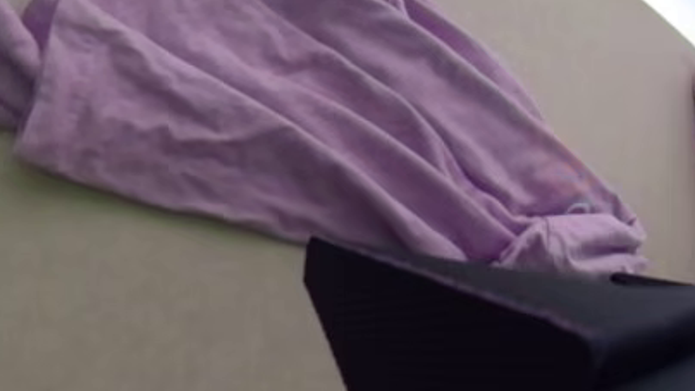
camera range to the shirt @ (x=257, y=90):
31.0 cm.
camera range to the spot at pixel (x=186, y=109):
27.9 cm.
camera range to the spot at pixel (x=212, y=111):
28.5 cm.
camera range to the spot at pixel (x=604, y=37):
55.7 cm.
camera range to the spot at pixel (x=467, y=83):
38.6 cm.
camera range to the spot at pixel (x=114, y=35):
25.9 cm.
